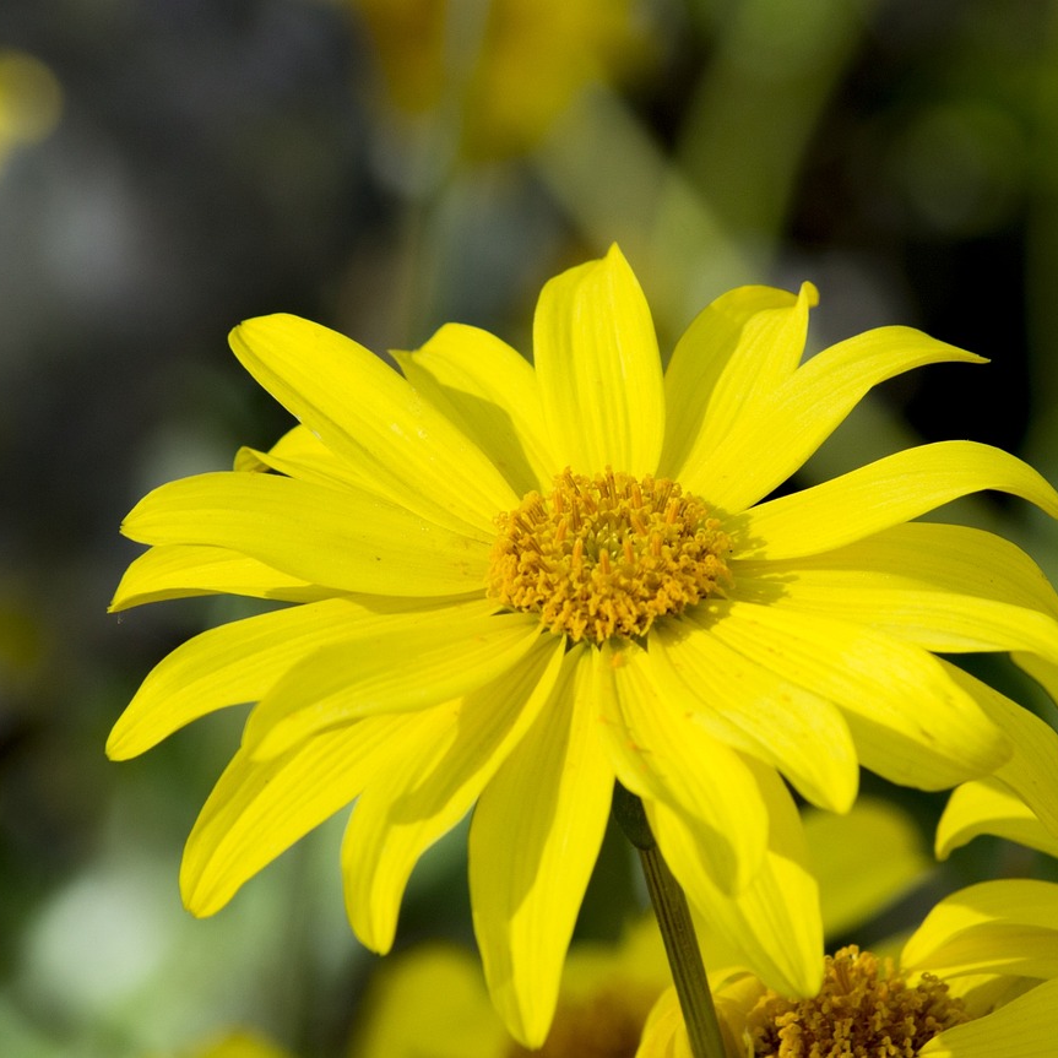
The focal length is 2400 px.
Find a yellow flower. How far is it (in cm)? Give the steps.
Location: (586, 617)
Edges: (115, 602), (1057, 602)
Apparent size = 1057 - 115 = 942 px
Real size ≈ 5.8 cm
Distance from the camera = focal length × real size / apparent size = 2400 × 5.8 / 942 = 14.8 cm
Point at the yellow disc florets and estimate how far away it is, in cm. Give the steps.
Location: (607, 554)
Edges: (490, 567), (730, 544)
Apparent size = √((730 - 490)² + (567 - 544)²) = 241 px
Real size ≈ 1.5 cm
Distance from the camera = focal length × real size / apparent size = 2400 × 1.5 / 241 = 14.9 cm
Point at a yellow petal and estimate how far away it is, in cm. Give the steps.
Location: (540, 857)
Edges: (511, 1034), (574, 650)
Apparent size = √((574 - 511)² + (1034 - 650)²) = 389 px
Real size ≈ 2.2 cm
Distance from the camera = focal length × real size / apparent size = 2400 × 2.2 / 389 = 13.6 cm
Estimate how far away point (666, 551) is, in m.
0.152
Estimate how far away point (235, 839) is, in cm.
13.8
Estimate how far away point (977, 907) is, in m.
0.141
